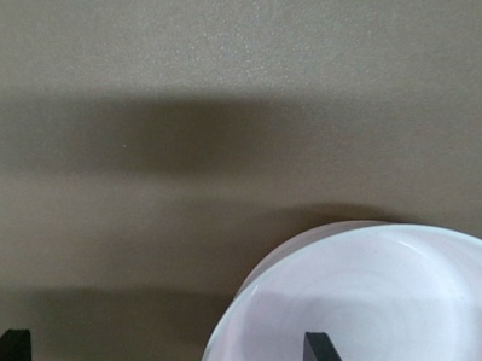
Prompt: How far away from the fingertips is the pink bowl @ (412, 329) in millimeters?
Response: 97mm

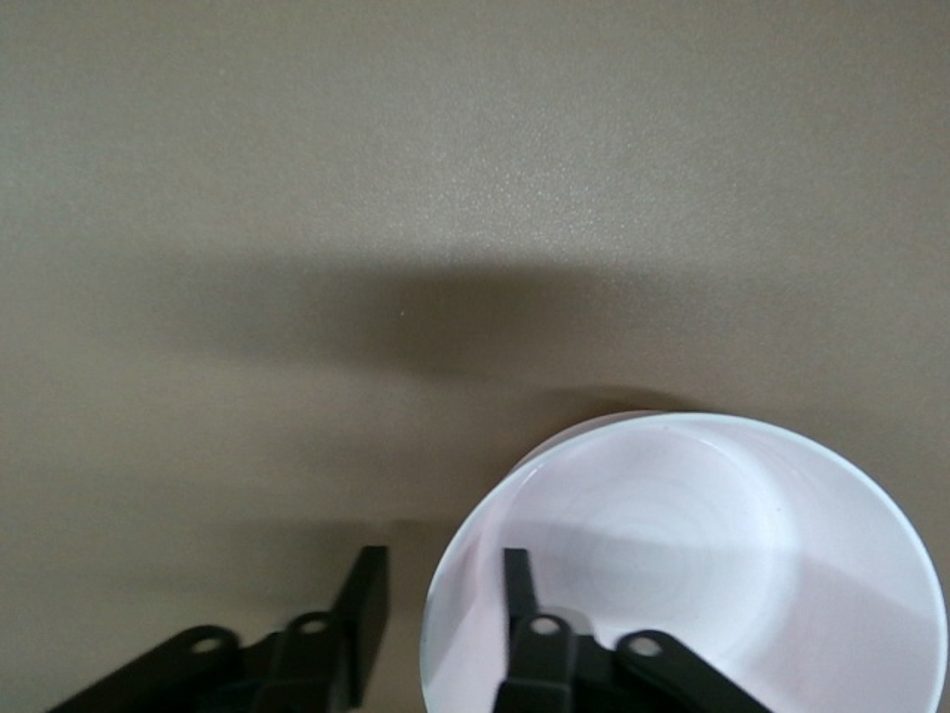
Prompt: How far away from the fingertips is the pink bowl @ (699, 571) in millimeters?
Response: 77mm

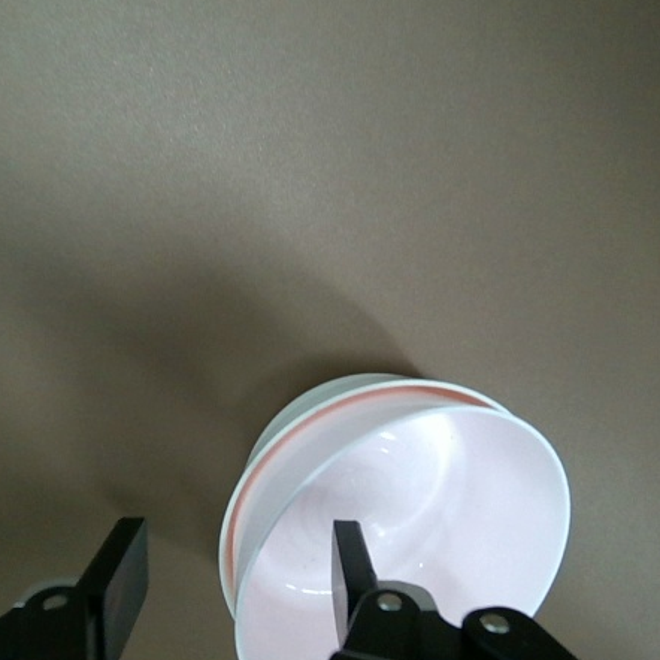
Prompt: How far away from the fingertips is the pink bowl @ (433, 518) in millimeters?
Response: 96mm

